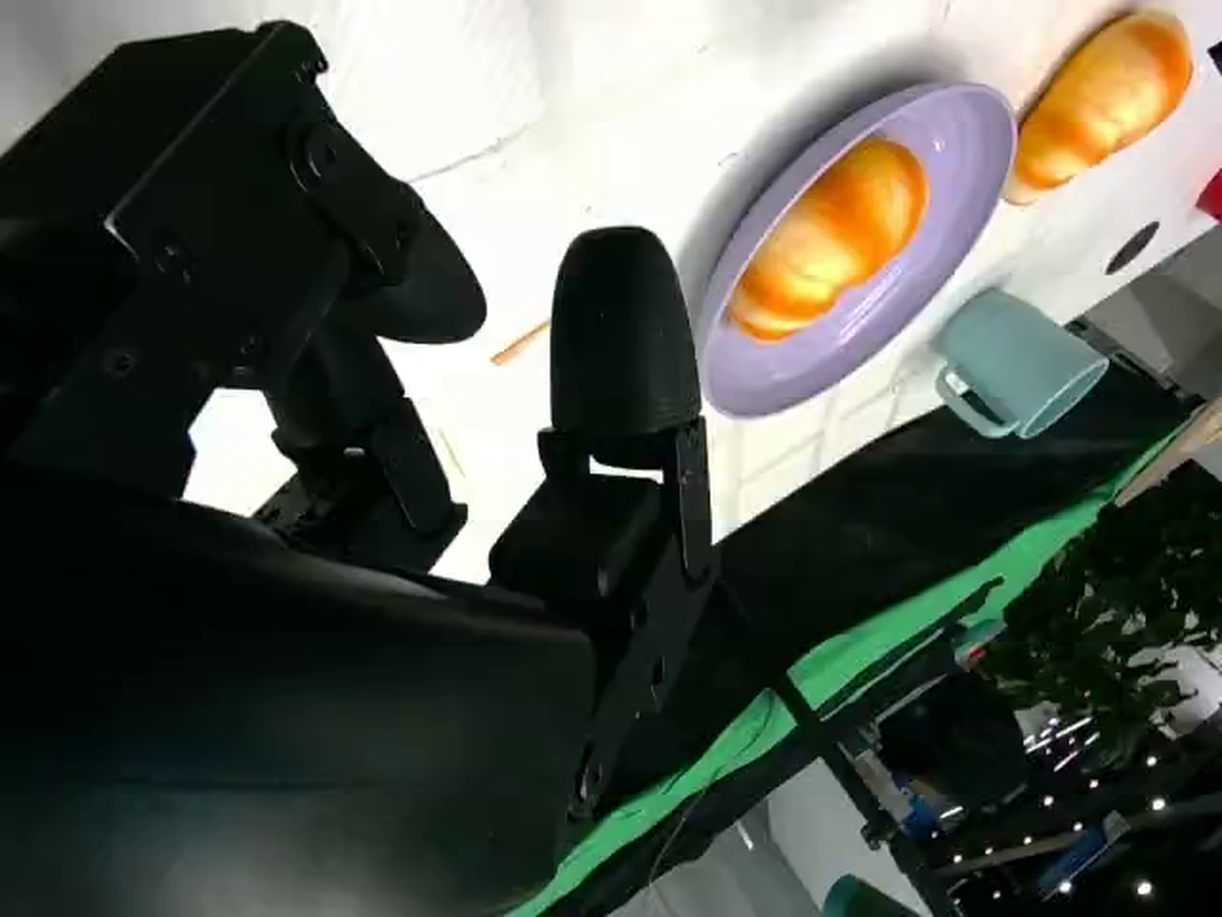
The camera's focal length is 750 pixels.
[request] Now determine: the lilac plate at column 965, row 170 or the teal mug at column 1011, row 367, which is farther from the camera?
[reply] The teal mug
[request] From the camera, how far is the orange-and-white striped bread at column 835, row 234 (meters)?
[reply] 0.312 meters
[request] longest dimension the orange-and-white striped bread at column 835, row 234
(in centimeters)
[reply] 10.3 centimeters
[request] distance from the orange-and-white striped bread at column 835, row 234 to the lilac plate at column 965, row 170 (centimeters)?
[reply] 12.3 centimeters
